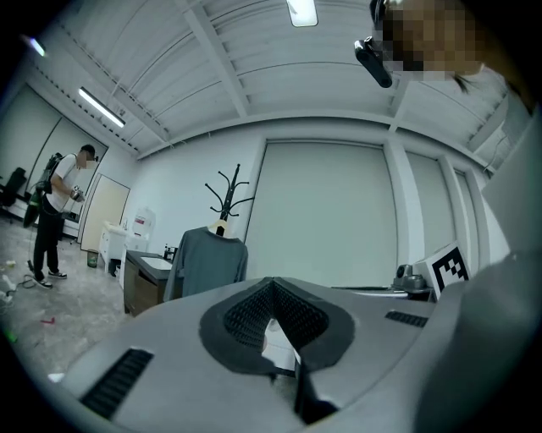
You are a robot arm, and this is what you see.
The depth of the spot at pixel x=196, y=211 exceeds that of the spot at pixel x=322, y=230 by 0.25 meters.
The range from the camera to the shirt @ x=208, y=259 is 0.77 meters.
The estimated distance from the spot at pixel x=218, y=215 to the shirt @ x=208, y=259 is 0.66 meters.
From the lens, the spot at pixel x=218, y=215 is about 1.34 meters away.
